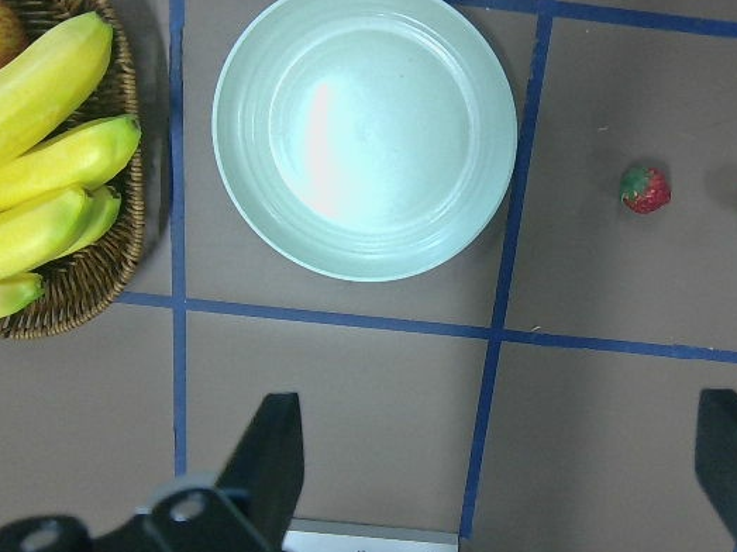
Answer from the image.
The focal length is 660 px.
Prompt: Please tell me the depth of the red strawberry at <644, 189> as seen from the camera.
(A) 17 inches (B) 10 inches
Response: A

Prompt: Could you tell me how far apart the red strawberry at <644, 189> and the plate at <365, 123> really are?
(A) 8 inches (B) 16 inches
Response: A

